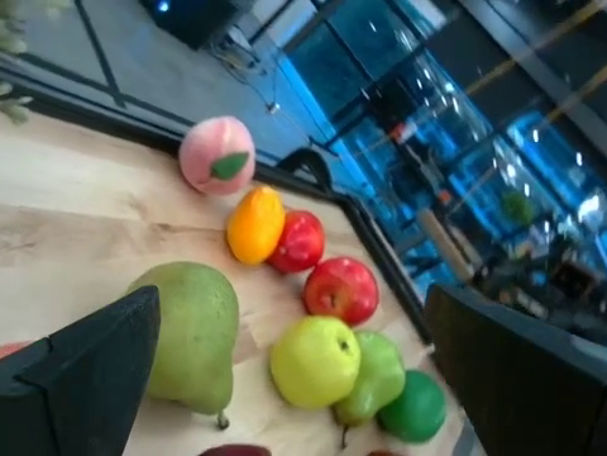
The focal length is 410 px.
**Question:** Which side of the pale pink peach, left or right in the camera view, faces away from the yellow-green apple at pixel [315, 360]?
**Answer:** left

**Question:** With x increasing toward the image's left edge, which of the pale pink peach or the yellow-green apple has the smaller x?
**Answer:** the yellow-green apple

**Question:** If air were blown at the green pear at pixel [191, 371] from the outside inward toward the photo's middle, which way would the green pear be pushed, left or right?
**Answer:** right

**Question:** To set a cup down right next to the green pear, which side of the image should it go on, right or left?
**Answer:** left

**Question:** With y measured upward from the image's bottom edge, which of the yellow-green apple or the pale pink peach comes first when sorting by y descending?
**Answer:** the pale pink peach

